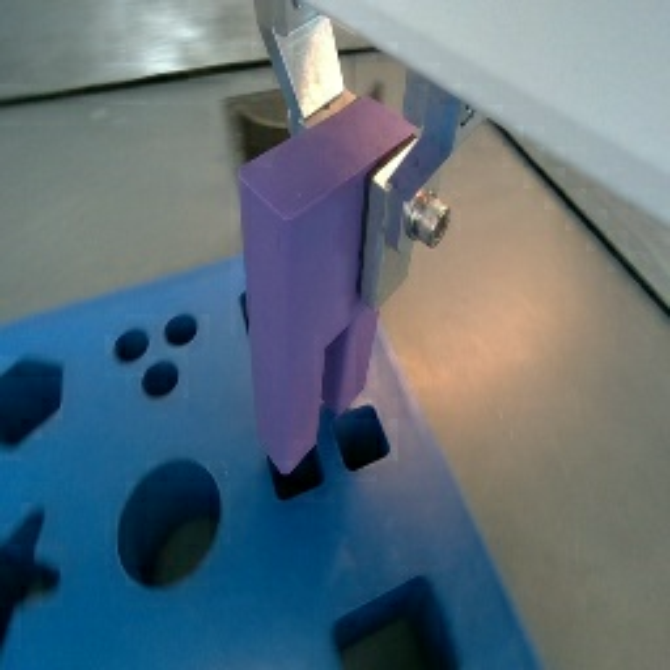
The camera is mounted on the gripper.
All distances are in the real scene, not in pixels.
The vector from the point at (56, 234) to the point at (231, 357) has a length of 23.3 cm.
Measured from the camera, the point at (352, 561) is 16.9 cm away.
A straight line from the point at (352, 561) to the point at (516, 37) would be 15.0 cm long.
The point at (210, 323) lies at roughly 23.3 cm from the camera.
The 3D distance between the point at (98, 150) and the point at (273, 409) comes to 37.8 cm.
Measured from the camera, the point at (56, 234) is 34.8 cm away.
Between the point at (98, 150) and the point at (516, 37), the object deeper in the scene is the point at (98, 150).
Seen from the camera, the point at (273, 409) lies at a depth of 15.5 cm.
